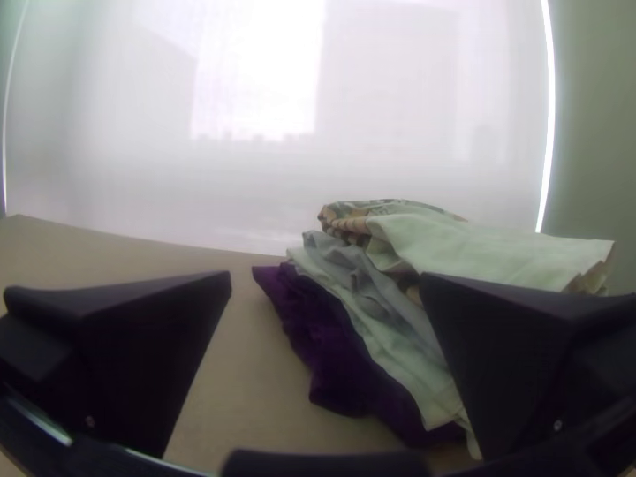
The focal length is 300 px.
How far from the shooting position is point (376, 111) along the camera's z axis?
60.6cm

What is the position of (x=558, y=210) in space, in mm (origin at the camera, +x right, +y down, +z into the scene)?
(624, -52, 605)

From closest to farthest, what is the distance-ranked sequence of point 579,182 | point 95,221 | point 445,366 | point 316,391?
1. point 445,366
2. point 316,391
3. point 579,182
4. point 95,221

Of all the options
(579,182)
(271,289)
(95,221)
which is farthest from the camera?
(95,221)

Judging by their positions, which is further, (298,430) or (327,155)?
(327,155)

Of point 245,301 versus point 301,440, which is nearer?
point 301,440

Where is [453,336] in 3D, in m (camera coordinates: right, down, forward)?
(0.041, 0.031, 0.084)

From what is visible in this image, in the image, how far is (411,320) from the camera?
196 mm

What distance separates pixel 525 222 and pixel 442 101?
1.268 feet

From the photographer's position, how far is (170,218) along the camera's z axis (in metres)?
0.69

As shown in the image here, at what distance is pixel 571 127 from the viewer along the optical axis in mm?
527

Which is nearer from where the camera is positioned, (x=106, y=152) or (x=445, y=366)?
(x=445, y=366)

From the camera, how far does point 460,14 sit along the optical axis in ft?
1.71

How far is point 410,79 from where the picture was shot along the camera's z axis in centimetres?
58.1

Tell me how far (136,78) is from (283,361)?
739mm

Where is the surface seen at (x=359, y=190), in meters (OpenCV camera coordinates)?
(0.092, -0.105, 0.656)

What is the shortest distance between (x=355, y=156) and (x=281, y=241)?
253 mm

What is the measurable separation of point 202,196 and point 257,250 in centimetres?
18.1

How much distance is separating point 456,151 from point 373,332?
545 mm

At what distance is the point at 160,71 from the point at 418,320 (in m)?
0.76

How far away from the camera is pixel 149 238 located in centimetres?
70.7

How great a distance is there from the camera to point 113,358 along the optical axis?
0.164ft

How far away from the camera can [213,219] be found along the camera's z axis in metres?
0.69
